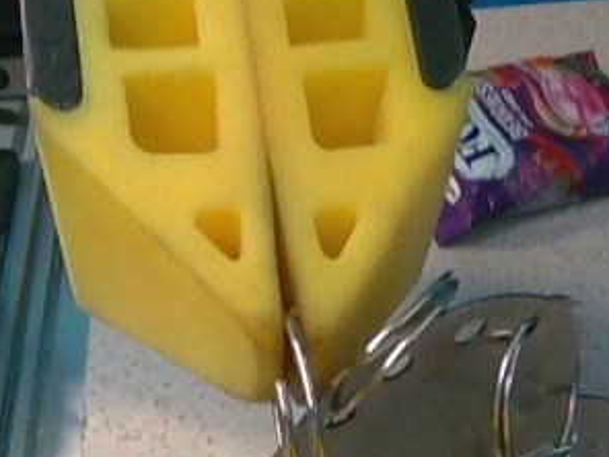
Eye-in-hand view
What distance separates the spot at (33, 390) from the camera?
0.390 m.
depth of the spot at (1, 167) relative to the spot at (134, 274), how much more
0.407 m.
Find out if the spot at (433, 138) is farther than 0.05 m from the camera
Yes.
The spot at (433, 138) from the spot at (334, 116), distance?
0.012 m.
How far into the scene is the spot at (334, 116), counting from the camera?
0.098 m.
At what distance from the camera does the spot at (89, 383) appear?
0.388 m.
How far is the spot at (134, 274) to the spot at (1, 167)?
0.443 m.
